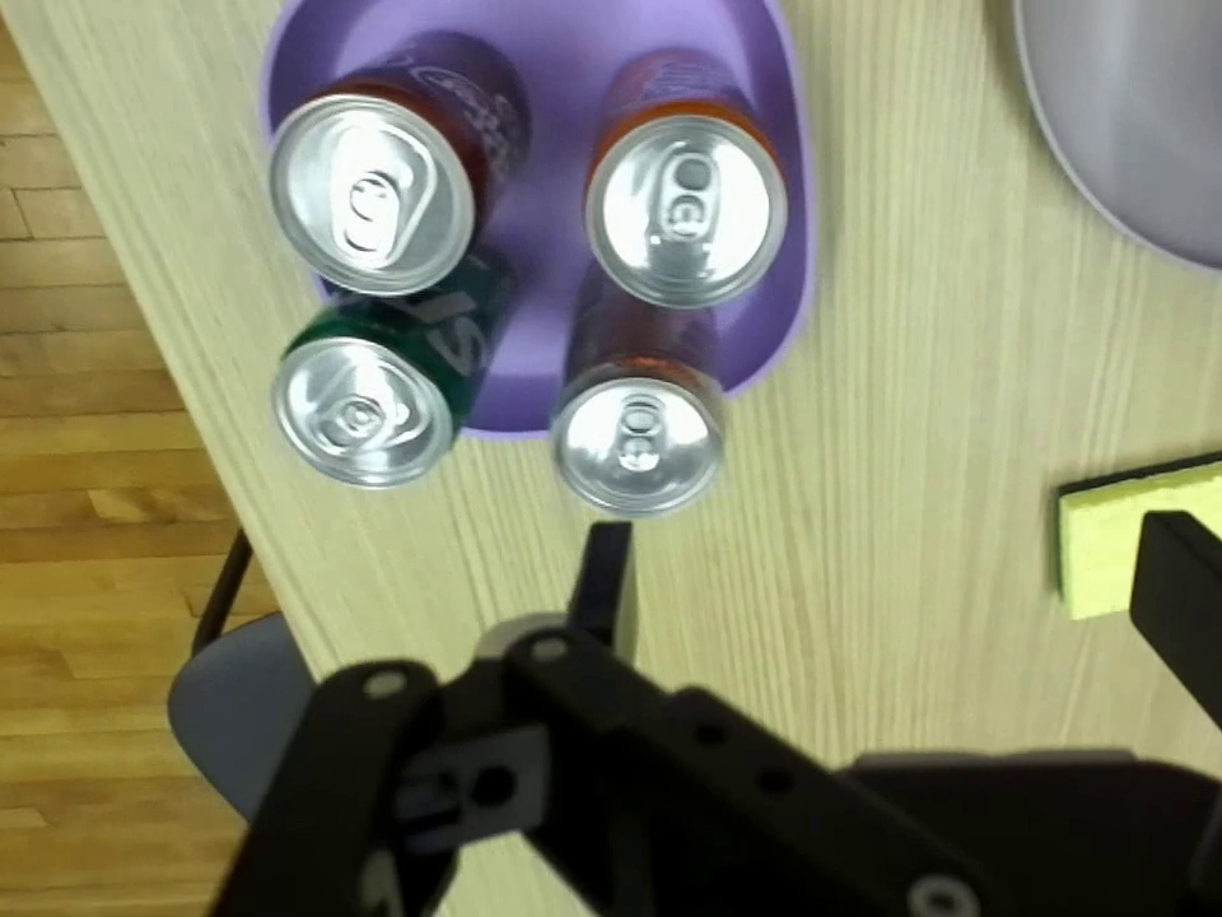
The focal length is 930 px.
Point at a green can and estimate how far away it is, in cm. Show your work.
Position in the image: (382, 371)
Edge pixels: (318, 317), (477, 396)
Size in pixels = sqrt((477 - 318)**2 + (396 - 317)**2) = 178 px
Real size ~ 5.2 cm
Depth = focal length * real size / size in pixels = 930 * 5.2 / 178 = 27.2 cm
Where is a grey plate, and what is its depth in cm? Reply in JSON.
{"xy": [1152, 71], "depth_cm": 33.4}
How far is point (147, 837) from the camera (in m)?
1.70
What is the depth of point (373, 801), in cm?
9.0
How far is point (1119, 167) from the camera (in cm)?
34.9
